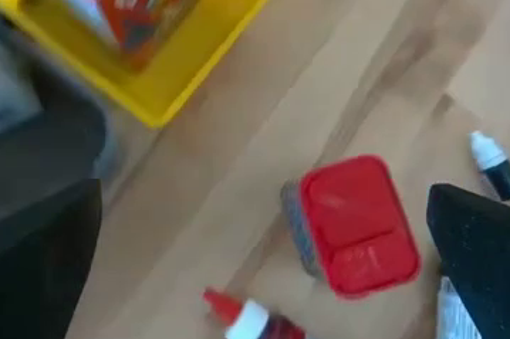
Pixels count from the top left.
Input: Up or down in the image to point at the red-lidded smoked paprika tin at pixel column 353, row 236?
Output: down
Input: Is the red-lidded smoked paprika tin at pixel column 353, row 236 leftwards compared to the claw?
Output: no
